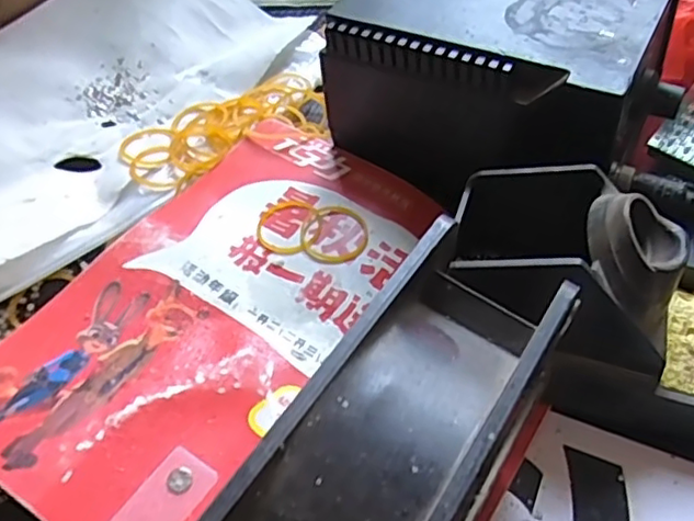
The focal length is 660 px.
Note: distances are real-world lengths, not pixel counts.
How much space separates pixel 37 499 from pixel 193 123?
196 millimetres

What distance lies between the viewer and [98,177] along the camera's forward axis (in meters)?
0.34

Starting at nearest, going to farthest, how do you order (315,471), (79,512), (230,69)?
(315,471)
(79,512)
(230,69)

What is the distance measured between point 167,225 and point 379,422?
0.21 meters

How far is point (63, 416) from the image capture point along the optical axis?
259 mm

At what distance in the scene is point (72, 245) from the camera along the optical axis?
1.034 ft

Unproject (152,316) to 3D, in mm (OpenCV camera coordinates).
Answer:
(-80, 23, 293)

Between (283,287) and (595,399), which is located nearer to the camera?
(595,399)

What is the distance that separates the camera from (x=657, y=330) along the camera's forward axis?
0.23m

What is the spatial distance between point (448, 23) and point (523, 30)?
32 millimetres

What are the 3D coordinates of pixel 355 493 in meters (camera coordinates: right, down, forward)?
(0.002, 0.044, 0.131)

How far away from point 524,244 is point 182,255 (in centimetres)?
15.4

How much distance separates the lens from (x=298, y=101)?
1.207 feet

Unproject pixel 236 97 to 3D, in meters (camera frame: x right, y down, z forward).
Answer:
(-0.060, -0.092, 0.377)

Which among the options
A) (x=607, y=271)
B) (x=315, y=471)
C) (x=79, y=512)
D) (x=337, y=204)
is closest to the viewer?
(x=315, y=471)

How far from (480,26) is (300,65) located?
0.476ft

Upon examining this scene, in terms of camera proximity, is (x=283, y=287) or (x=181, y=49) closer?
(x=283, y=287)

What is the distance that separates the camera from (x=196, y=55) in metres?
0.40

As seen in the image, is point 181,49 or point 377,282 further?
point 181,49

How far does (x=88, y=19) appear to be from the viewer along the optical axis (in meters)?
0.41

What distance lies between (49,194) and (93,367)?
0.10 metres

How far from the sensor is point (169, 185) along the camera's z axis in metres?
0.34

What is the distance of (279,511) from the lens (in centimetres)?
13.2
